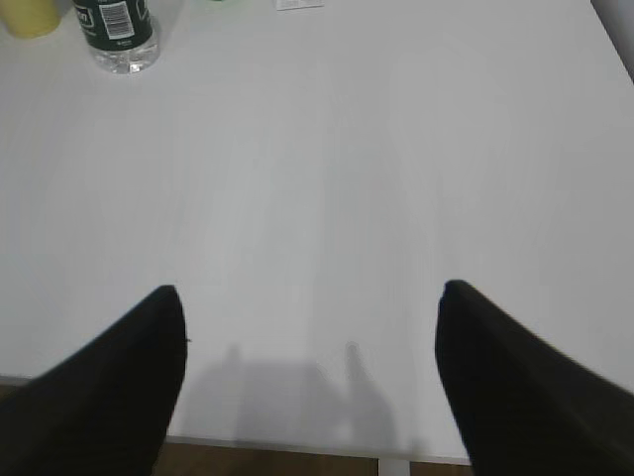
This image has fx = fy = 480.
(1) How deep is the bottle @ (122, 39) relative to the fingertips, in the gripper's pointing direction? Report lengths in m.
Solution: 0.327 meters.
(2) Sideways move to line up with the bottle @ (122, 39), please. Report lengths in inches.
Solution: Left 5.9 inches.
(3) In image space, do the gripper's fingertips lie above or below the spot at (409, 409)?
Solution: Above.
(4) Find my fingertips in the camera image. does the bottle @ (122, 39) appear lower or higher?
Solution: Higher.
